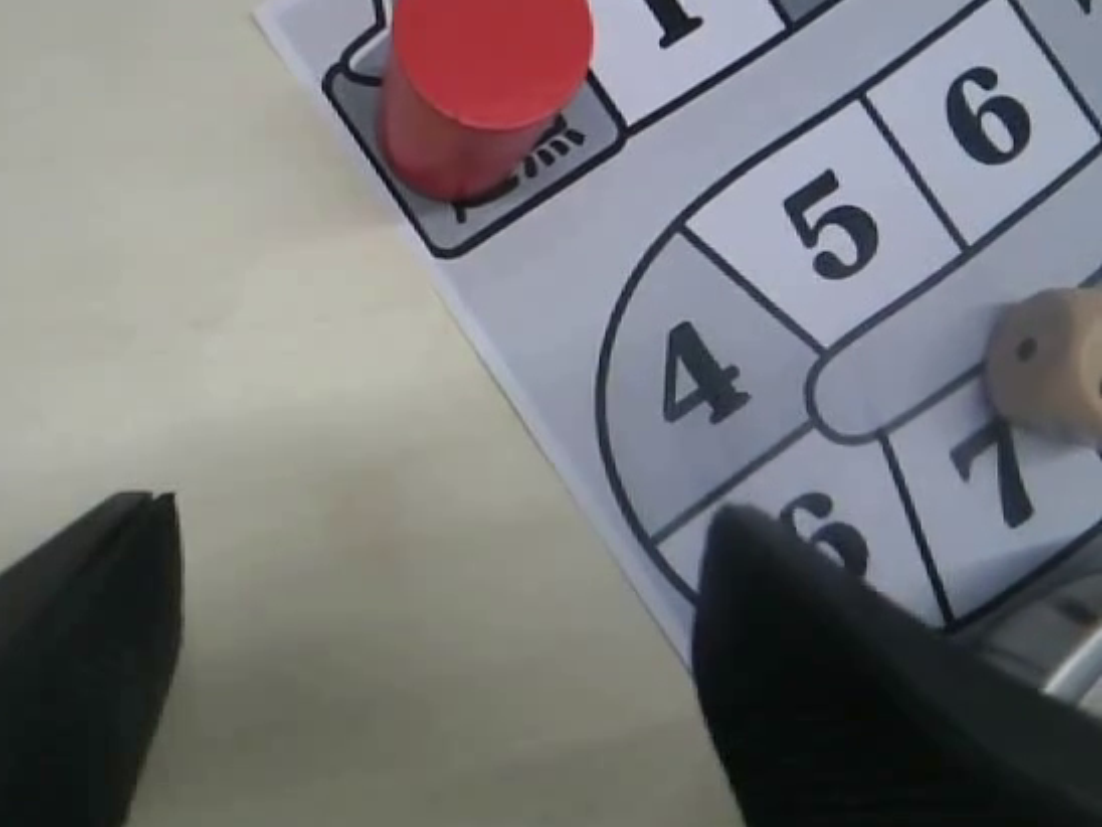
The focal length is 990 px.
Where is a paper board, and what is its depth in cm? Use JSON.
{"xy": [861, 220], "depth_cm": 22.8}
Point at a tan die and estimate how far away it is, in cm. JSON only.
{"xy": [1048, 359], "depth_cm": 20.7}
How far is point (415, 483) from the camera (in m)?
0.209
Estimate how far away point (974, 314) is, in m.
0.229
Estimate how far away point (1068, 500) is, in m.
0.229
